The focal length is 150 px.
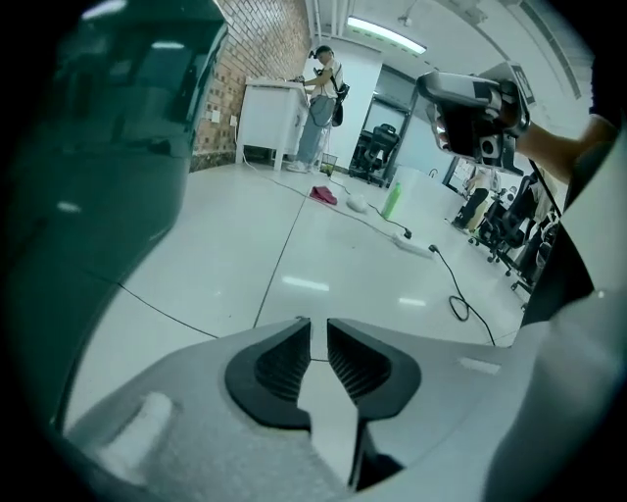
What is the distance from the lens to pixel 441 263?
1.810 ft

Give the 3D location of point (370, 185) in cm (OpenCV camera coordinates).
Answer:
(91.4, -102.2, 231.4)

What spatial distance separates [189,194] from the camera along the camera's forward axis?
50.0 centimetres

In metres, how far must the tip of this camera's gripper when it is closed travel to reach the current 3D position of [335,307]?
0.17

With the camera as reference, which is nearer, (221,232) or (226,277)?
(226,277)

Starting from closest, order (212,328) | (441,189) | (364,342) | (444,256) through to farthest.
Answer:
(364,342)
(212,328)
(444,256)
(441,189)

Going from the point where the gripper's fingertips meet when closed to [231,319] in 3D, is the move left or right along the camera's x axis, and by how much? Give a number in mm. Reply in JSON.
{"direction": "left", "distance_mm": 138}

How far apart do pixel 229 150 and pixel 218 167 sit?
0.21 metres

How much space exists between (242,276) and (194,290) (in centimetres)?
9.2

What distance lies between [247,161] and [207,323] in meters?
1.72

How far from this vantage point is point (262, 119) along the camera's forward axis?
40.09 inches

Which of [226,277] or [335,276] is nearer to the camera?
[226,277]

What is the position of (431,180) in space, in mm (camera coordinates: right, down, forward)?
(1986, -1132, 2058)

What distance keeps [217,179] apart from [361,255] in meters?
0.87

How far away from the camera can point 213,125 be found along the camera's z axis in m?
0.75

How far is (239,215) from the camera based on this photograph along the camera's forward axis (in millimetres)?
457

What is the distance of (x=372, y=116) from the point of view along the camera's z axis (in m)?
2.41

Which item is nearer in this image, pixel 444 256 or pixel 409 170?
pixel 444 256

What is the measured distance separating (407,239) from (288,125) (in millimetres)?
1309

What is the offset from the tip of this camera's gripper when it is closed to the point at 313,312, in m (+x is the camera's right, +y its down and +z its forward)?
(-0.014, 0.062, 0.135)

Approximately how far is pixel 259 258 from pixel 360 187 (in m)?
1.66

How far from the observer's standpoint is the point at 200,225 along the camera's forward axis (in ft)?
1.17

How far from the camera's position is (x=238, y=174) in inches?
35.81

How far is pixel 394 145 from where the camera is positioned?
6.773 feet

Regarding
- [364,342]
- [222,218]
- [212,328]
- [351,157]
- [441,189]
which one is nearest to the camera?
[364,342]

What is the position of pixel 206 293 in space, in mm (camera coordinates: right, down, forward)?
(-189, 81, 213)

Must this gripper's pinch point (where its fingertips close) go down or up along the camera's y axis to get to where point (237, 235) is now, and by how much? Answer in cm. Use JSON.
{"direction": "up", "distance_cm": 8.1}
